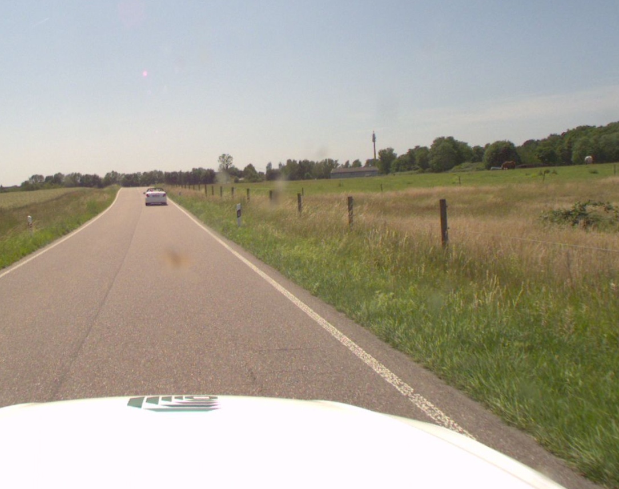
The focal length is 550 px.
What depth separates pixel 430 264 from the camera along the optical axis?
11019mm

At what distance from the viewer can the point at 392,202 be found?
3014 cm

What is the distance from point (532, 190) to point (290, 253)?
88.2ft

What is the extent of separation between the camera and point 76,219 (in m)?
25.5

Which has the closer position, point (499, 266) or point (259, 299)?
point (259, 299)

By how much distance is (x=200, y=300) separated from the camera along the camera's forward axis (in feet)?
24.7

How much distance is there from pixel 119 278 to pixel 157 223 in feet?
49.1

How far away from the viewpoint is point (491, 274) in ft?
32.1

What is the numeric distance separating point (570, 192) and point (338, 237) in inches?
886

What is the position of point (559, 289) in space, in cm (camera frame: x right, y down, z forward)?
(304, 53, 829)

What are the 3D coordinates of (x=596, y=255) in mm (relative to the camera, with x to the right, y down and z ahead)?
(4702, 124, 11220)

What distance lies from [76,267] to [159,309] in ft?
17.2

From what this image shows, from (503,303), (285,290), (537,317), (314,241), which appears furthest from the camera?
(314,241)

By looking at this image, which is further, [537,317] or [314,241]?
[314,241]

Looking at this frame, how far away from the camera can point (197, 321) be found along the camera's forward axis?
6371 mm

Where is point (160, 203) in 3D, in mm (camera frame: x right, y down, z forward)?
(-11465, -2992, 41404)

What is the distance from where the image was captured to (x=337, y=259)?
440 inches

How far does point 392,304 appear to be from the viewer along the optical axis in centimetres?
655

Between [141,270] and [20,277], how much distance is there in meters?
2.50

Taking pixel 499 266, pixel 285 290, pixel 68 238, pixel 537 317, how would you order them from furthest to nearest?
1. pixel 68 238
2. pixel 499 266
3. pixel 285 290
4. pixel 537 317

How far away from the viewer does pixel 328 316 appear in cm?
697

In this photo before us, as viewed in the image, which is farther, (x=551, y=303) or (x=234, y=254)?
(x=234, y=254)

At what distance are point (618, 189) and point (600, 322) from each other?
31.2m
